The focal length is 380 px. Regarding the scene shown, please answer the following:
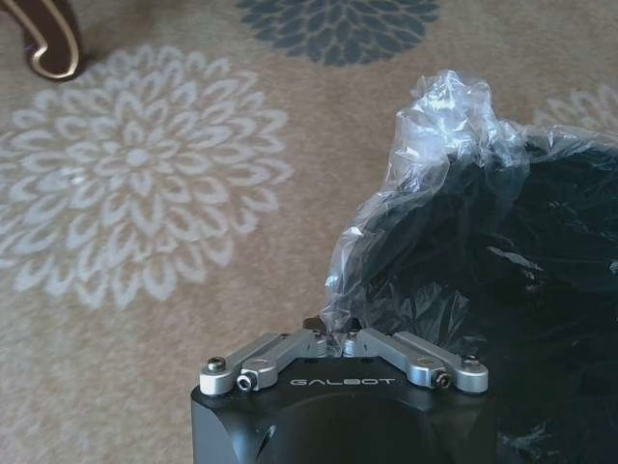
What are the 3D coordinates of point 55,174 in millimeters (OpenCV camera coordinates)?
(-368, -91, 543)

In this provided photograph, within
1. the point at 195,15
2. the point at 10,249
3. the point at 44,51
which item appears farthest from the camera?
the point at 195,15

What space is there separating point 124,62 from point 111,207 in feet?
0.894

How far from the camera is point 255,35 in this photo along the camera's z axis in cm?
65.3

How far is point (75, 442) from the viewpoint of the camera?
41.2 cm

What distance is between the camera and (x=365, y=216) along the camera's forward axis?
0.178 m

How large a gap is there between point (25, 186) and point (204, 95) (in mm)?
289

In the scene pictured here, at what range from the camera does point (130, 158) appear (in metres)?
0.555

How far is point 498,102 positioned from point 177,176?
1.669 feet

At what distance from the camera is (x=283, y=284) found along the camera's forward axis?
1.583 feet

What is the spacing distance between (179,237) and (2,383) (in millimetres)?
256

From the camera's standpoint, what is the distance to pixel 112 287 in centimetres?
47.9

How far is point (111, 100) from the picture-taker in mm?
596

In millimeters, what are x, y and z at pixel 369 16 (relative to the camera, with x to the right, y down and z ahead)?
(104, -393, 673)

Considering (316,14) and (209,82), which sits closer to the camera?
(209,82)

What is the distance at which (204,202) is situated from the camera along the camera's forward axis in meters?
0.527

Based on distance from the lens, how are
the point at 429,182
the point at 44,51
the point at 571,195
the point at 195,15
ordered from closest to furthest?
the point at 429,182 < the point at 571,195 < the point at 44,51 < the point at 195,15

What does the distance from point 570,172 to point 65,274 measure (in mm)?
542

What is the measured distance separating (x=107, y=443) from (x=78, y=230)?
0.884 ft

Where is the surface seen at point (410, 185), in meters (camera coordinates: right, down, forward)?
(0.047, -0.025, 0.179)

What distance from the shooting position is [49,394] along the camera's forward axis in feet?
1.410

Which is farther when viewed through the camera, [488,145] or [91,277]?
[91,277]

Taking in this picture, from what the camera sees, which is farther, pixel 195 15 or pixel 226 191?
pixel 195 15
